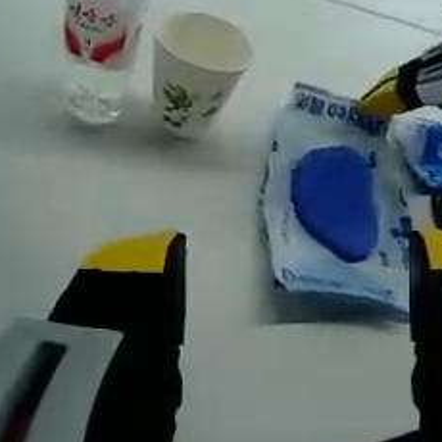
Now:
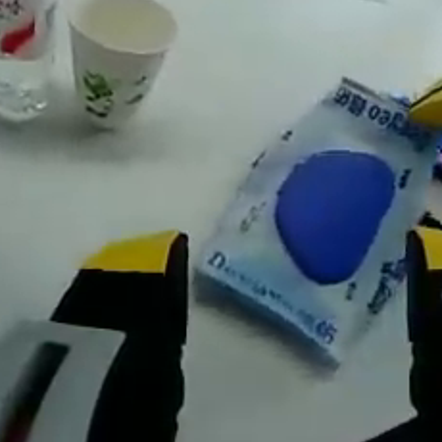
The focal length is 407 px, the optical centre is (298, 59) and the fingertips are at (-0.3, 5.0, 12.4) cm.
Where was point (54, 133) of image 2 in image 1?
[132, 138]
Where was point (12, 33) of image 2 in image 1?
[103, 44]
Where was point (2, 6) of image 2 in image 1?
[97, 20]
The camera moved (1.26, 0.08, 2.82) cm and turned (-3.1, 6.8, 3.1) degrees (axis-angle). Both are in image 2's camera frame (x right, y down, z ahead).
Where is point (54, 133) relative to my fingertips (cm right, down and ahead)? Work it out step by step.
Match in image 1: (132, 138)
Lens distortion: too large to triangulate
Depth: about 24.5 cm
Right of the camera: about -17.1 cm
Down from the camera: about 5.2 cm
From the fingertips = (right, down, depth) - fingertips = (-17.1, 5.2, 24.5) - (-0.3, 5.0, 12.4) = (-16.8, 0.2, 12.1) cm
Is that point where the fingertips would close? no
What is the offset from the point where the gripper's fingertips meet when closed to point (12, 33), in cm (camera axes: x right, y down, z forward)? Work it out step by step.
Match in image 1: (103, 44)
Lens distortion: too large to triangulate
Depth: about 19.0 cm
Right of the camera: about -16.3 cm
Down from the camera: about -1.5 cm
From the fingertips = (right, down, depth) - fingertips = (-16.3, -1.5, 19.0) - (-0.3, 5.0, 12.4) = (-16.0, -6.5, 6.6) cm
Is that point where the fingertips would close? no
